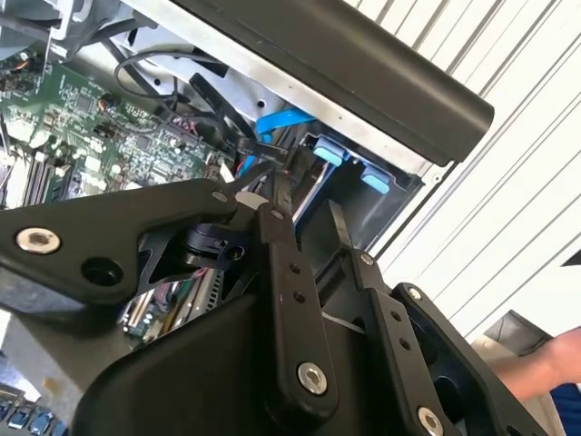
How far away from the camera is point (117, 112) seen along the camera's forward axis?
0.324 metres

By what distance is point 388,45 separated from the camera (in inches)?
6.40

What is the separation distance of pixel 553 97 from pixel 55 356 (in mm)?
412

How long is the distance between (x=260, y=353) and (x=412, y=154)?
14.2 centimetres

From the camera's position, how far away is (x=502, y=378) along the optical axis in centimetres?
62.8

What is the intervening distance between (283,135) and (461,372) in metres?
0.163

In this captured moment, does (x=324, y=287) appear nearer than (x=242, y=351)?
No

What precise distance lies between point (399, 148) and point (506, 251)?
0.306m

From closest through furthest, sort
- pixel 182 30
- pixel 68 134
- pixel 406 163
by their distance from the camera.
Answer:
pixel 182 30, pixel 406 163, pixel 68 134

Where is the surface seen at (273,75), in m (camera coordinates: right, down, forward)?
(-0.007, -0.065, 0.166)

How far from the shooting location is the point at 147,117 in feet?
1.067

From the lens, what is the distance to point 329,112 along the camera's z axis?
173mm

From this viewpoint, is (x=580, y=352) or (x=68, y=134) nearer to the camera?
(x=68, y=134)

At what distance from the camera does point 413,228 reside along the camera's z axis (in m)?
0.399

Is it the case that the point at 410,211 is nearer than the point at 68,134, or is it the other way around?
the point at 410,211

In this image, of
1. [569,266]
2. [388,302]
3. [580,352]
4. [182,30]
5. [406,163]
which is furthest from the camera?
[580,352]

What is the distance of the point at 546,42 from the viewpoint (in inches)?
12.05

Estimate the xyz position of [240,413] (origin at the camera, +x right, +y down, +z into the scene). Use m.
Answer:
(-0.008, 0.034, 0.061)

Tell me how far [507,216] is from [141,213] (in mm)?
404

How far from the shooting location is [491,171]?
1.194 ft

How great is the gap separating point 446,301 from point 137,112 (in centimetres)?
40.5

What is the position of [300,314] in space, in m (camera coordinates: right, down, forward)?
(0.003, 0.021, 0.079)

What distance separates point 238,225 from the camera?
4.56 inches
